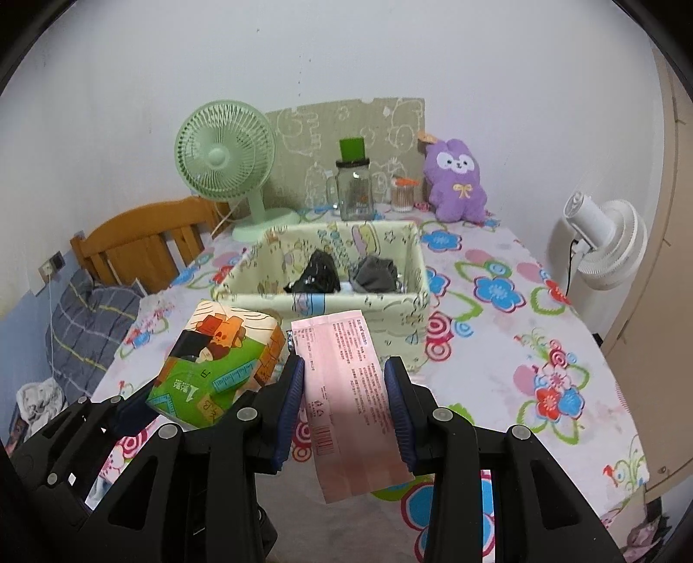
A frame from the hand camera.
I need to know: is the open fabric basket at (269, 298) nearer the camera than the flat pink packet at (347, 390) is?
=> No.
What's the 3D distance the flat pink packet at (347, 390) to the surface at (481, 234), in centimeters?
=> 49.0
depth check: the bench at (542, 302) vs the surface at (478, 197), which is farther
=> surface at (478, 197)
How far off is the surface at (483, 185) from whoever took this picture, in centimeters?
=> 61.0
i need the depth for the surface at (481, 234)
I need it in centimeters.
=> 48.1
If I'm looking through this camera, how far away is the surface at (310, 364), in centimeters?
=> 12.3
